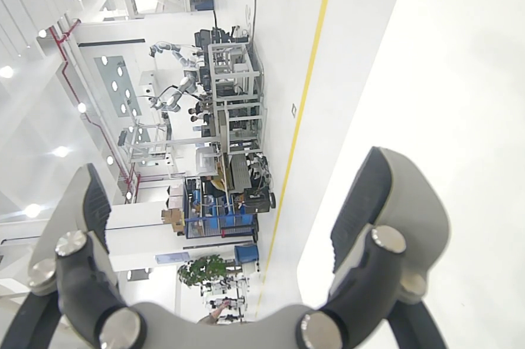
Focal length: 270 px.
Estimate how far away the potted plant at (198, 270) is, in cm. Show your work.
True span: about 109.8 cm
Edges: (178, 276), (226, 263)
Span in the image = sqrt((226 - 178)^2 + (276 - 263)^2) = 50 px
Distance from the camera = focal length * true span / span in the image = 270 * 109.8 / 50 = 592.9 cm
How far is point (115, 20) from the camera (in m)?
6.24
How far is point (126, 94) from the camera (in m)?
6.68
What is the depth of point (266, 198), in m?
4.19
